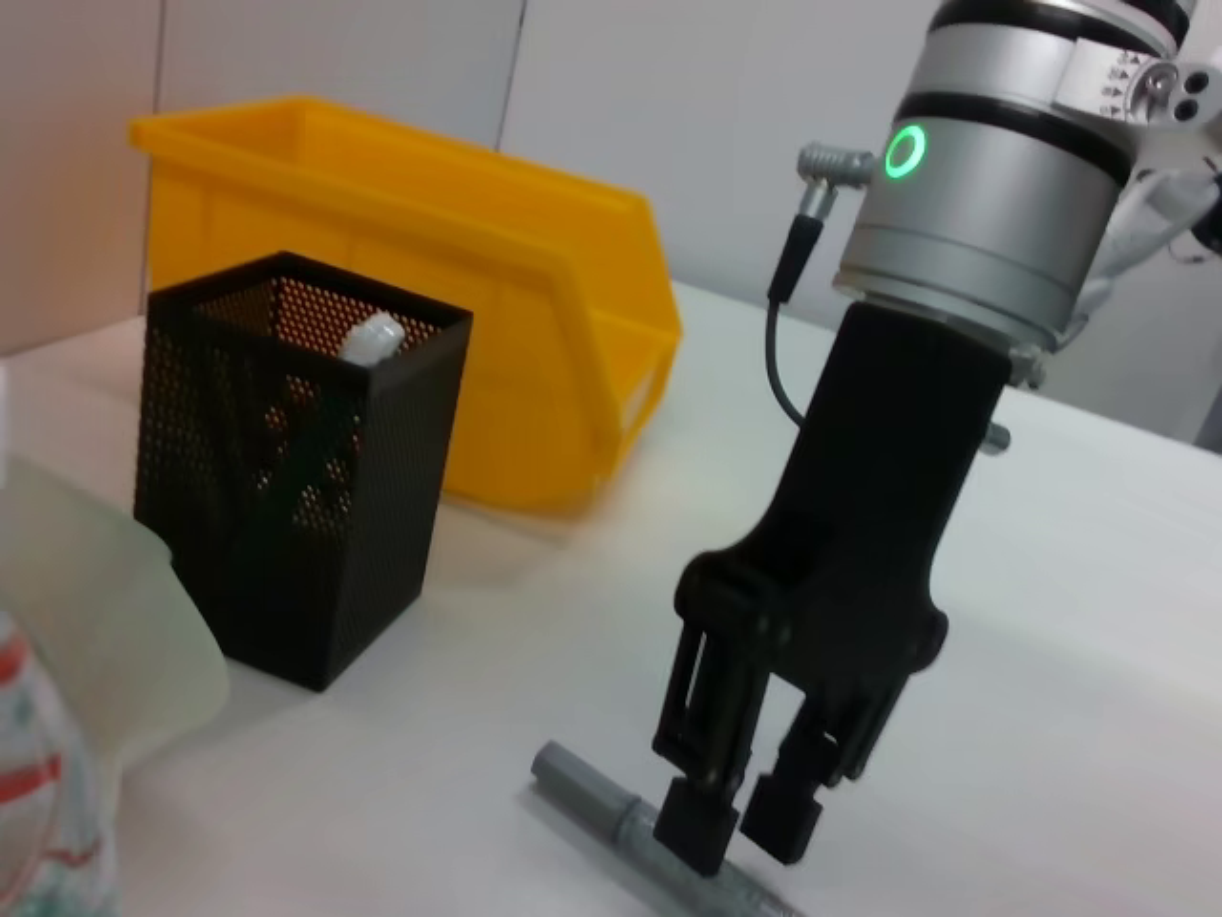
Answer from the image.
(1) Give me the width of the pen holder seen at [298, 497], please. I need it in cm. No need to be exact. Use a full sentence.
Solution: The width across the pen holder seen at [298, 497] works out to 9 cm.
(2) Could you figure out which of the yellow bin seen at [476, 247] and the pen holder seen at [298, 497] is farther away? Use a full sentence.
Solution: When the yellow bin seen at [476, 247] and the pen holder seen at [298, 497] are compared by camera distance, the farther is the yellow bin.
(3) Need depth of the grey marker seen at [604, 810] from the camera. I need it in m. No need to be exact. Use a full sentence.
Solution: The grey marker seen at [604, 810] lies at roughly 0.33 m from the camera.
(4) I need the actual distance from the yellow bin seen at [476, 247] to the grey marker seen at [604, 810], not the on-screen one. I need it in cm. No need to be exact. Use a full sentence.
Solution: As the crow flies, the yellow bin seen at [476, 247] to the grey marker seen at [604, 810] is 22 cm.
